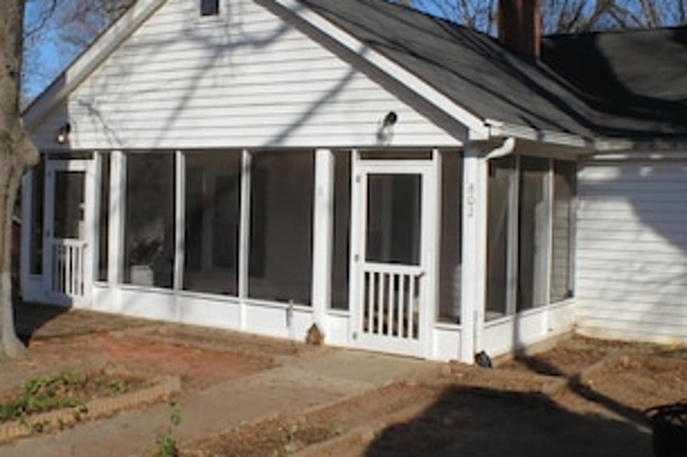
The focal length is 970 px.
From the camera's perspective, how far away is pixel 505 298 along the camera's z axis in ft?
39.2

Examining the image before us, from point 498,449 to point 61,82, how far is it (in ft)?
33.8

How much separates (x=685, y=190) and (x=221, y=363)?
649 centimetres

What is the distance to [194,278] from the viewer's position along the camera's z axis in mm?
14107

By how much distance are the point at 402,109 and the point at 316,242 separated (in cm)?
209

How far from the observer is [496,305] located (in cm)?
1183

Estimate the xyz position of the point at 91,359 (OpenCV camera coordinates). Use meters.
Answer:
(-2.78, 1.43, 10.82)

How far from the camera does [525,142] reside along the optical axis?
457 inches

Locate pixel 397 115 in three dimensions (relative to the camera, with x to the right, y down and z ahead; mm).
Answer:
(652, -1358, 11636)

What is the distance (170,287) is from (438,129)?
5138mm

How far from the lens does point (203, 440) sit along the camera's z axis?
770 cm

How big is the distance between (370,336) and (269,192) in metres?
2.70

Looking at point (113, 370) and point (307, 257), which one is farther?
point (307, 257)

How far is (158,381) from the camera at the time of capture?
932 cm

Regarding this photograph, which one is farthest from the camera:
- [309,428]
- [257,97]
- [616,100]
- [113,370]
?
[616,100]

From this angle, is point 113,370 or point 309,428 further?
point 113,370

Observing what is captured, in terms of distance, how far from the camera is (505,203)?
11846mm

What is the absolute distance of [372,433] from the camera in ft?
26.1

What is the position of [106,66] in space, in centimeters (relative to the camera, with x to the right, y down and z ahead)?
(-367, -252, 1501)

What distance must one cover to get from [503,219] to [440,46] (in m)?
3.59

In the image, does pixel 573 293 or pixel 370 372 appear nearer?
pixel 370 372

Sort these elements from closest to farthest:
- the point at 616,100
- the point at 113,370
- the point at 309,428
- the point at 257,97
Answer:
the point at 309,428
the point at 113,370
the point at 257,97
the point at 616,100

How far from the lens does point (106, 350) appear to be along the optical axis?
11756 mm
